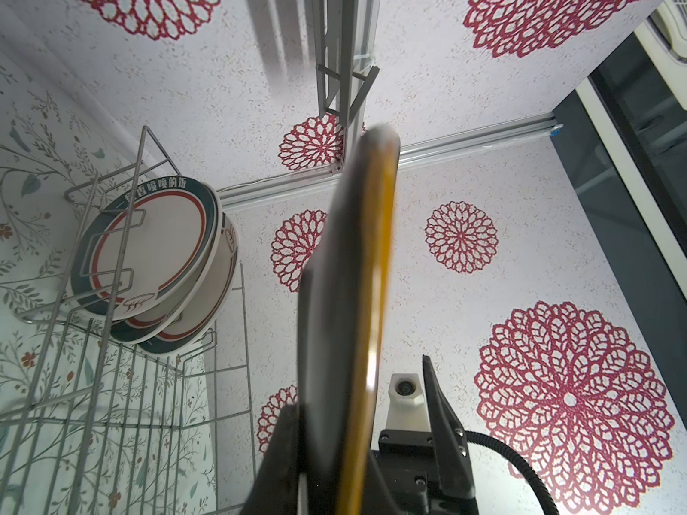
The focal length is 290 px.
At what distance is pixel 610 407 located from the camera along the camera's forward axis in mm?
648

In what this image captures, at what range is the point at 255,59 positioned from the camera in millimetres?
423

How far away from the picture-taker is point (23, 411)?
196mm

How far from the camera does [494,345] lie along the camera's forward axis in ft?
2.200

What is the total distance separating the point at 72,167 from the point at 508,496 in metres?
0.904

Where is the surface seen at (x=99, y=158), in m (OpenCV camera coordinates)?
(-0.357, -0.136, 0.390)

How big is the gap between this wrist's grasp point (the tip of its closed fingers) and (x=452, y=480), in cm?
15.7

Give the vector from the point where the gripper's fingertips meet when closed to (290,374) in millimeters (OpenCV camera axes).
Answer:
(-114, 199, 555)

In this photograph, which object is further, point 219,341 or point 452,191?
point 452,191

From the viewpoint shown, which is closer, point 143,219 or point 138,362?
point 143,219

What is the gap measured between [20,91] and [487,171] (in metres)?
0.867

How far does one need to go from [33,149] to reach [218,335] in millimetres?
475

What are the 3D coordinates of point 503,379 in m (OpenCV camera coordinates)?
(0.339, 0.245, 0.654)

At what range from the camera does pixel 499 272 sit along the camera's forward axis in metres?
0.709

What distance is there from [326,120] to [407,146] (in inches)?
9.93

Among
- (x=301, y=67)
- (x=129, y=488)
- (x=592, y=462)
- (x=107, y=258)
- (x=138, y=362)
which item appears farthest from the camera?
(x=592, y=462)

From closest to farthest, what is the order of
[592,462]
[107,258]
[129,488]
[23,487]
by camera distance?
1. [23,487]
2. [107,258]
3. [129,488]
4. [592,462]

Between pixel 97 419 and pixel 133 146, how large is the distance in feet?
1.369

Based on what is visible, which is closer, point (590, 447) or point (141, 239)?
point (141, 239)

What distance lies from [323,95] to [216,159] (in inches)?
13.20

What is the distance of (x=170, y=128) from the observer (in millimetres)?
495

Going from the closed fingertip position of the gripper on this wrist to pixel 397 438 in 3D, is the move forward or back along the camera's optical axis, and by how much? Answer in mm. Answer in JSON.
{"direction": "forward", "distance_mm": 164}

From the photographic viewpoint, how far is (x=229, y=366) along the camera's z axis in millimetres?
648

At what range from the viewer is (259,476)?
0.206 feet

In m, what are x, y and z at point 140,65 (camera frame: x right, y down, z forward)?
(-0.287, -0.255, 0.380)

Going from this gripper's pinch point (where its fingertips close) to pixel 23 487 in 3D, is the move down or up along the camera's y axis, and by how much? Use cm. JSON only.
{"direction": "down", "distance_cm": 13.3}

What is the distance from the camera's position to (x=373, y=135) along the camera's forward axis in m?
0.065
